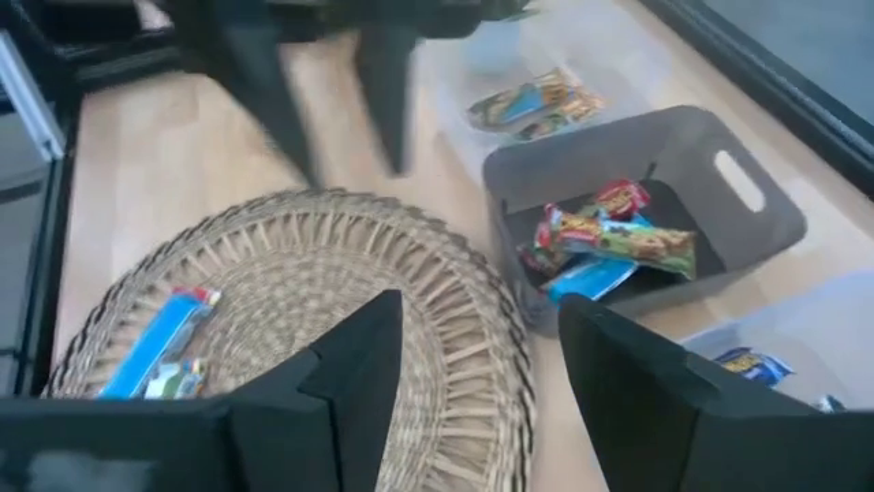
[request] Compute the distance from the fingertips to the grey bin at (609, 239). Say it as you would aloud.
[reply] Twenty-seven centimetres
